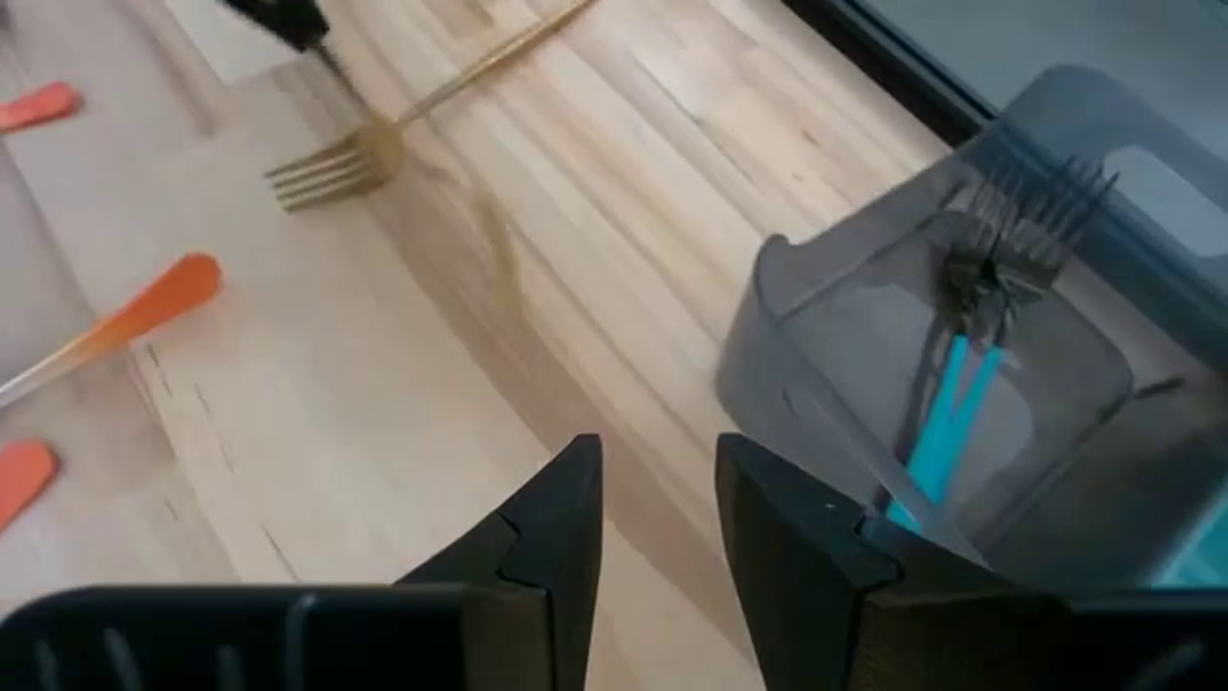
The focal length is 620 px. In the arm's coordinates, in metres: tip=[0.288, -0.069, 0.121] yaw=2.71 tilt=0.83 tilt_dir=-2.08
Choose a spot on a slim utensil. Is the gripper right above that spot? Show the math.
Slim utensil: pixel (185, 286)
Going straight down, the gripper lands at: (610, 562)
Offset right in the picture ≈ -0.170 m
Offset up in the picture ≈ 0.099 m
Picture right, in the arm's axes = (cos(yaw), sin(yaw)) = (cos(2.71), sin(2.71)) = (-0.908, 0.418)
Picture up, in the arm's axes = (-sin(yaw), cos(yaw)) = (-0.418, -0.908)
Move = offset right * picture right + offset up * picture up = -0.170 * (-0.908, 0.418) + 0.099 * (-0.418, -0.908) = (0.113, -0.161) m
Goal = tip + move = (0.288, -0.069) + (0.113, -0.161) = (0.401, -0.230) m
Distance to move = sqrt(0.113^2 + (-0.161)^2) = 0.197 m
Lined up (within 0.02 m)? 0.197 >= 0.02, so no
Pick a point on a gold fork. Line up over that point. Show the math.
Gold fork: pixel (352, 166)
Going straight down, the gripper lands at: (610, 562)
Offset right in the picture ≈ -0.119 m
Offset up in the picture ≈ 0.168 m
Picture right, in the arm's axes = (cos(yaw), sin(yaw)) = (cos(2.71), sin(2.71)) = (-0.908, 0.418)
Picture up, in the arm's axes = (-sin(yaw), cos(yaw)) = (-0.418, -0.908)
Move = offset right * picture right + offset up * picture up = -0.119 * (-0.908, 0.418) + 0.168 * (-0.418, -0.908) = (0.038, -0.202) m
Goal = tip + move = (0.288, -0.069) + (0.038, -0.202) = (0.326, -0.271) m
Distance to move = sqrt(0.038^2 + (-0.202)^2) = 0.206 m
Lined up before moving (within 0.02 m)? 0.206 >= 0.02, so no
